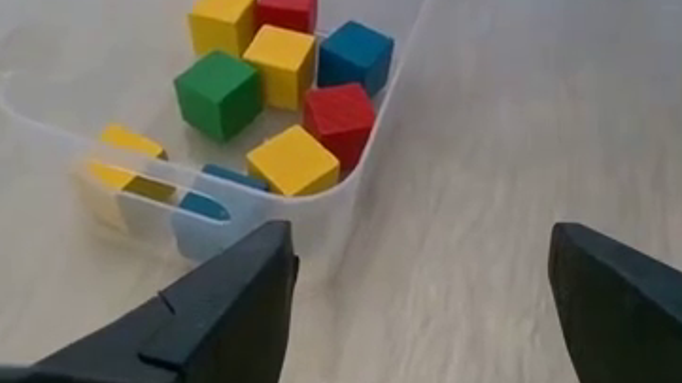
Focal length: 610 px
If the box drawn around the red block at column 337, row 110 is expanded until it covers the green block at column 220, row 97 too, which vertical edge of the box stays where it was, the right or left one?
(A) right (B) left
A
An arm moving in from the image's left side grabs the first object it reaches horizontally. Which is it, the green block at column 220, row 97 or the red block at column 337, row 110?
(A) the red block (B) the green block
B
